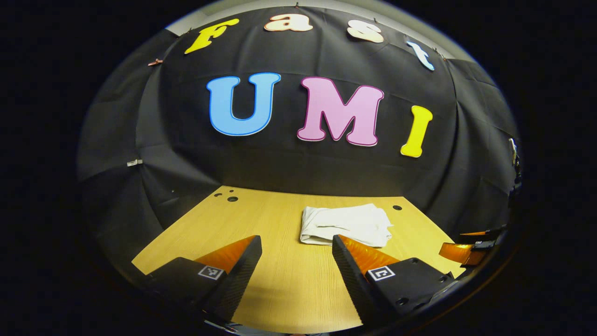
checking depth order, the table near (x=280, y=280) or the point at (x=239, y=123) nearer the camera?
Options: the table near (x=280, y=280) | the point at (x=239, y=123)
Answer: the table near (x=280, y=280)
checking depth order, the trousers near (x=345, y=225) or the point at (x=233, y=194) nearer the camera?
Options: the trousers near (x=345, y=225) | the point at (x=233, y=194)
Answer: the trousers near (x=345, y=225)
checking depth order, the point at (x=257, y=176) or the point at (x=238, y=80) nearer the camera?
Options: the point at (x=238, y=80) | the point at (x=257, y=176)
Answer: the point at (x=238, y=80)
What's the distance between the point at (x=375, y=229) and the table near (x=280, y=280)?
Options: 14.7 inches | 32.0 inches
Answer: 14.7 inches
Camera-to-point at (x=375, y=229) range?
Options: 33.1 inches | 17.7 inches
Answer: 17.7 inches
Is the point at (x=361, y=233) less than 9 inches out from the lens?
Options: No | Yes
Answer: No
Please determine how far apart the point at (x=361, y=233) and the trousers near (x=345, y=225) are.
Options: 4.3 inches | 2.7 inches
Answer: 2.7 inches
